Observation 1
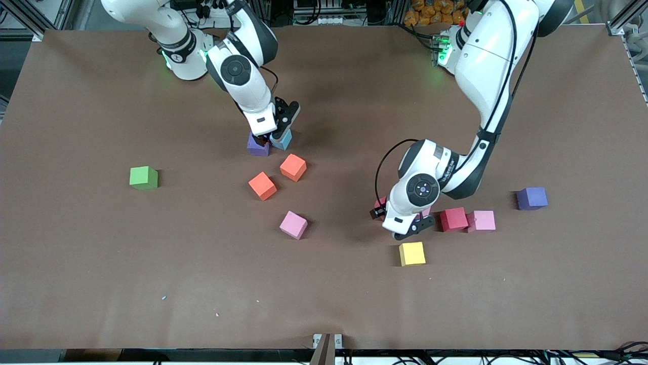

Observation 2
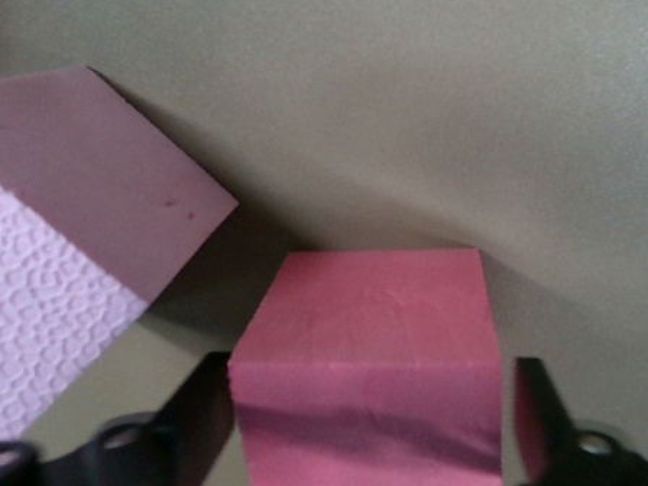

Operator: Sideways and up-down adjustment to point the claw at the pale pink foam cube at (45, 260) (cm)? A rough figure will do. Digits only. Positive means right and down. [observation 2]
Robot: -6, -5
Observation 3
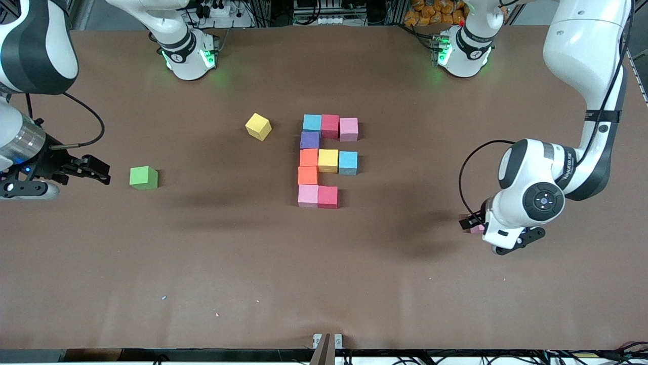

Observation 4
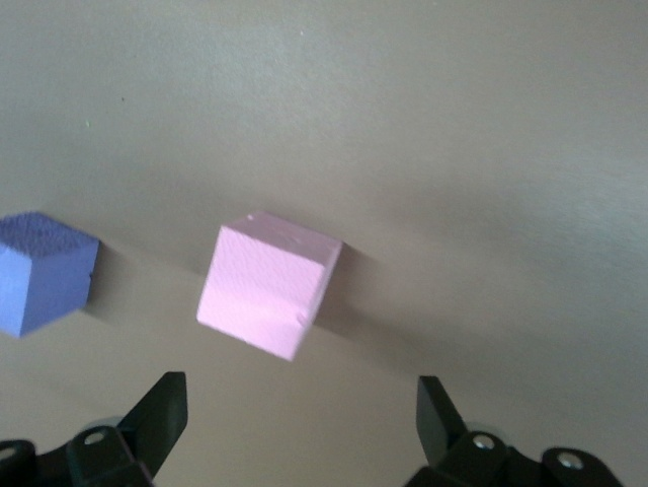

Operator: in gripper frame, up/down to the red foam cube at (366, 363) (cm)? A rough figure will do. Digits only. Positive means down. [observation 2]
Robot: -3
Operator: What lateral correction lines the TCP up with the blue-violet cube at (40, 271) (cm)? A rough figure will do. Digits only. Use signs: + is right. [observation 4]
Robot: -18
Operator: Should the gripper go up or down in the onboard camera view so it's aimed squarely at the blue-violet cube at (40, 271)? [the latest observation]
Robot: up
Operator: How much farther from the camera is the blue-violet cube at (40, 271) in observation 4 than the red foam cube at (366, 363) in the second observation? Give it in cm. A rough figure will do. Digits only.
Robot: 14
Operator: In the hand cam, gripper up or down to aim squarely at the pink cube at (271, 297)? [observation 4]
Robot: up
